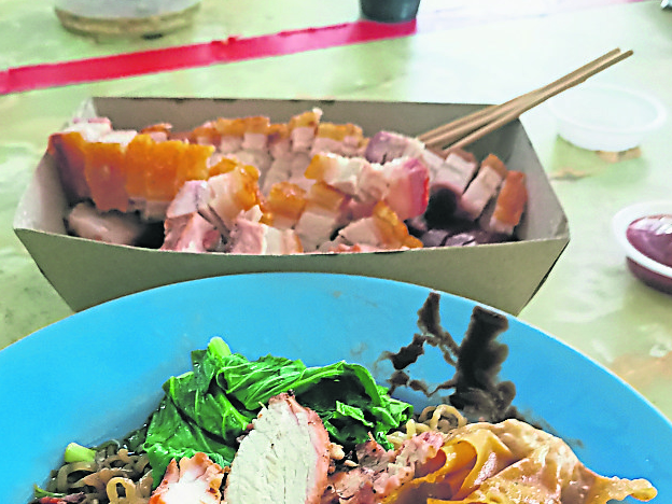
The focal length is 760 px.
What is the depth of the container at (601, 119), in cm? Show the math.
Edge pixels: (552, 112), (666, 118)
Real span ≈ 6.8 cm
Span in the image = √((666 − 552)² + (118 − 112)²) = 114 px
Depth = focal length × real span / span in the image = 760 × 6.8 / 114 = 45.3 cm
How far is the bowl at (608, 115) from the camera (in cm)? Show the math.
Edge pixels: (553, 116), (666, 116)
Real span ≈ 6.8 cm
Span in the image = 666 − 553 = 113 px
Depth = focal length × real span / span in the image = 760 × 6.8 / 113 = 45.7 cm
